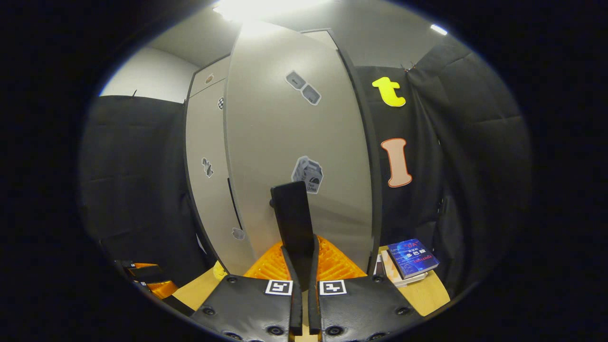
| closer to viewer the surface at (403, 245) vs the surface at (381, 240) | the surface at (403, 245) |
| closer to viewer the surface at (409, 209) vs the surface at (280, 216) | the surface at (280, 216) |
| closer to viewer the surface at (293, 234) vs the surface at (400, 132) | the surface at (293, 234) |
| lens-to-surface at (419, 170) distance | 72.0cm |
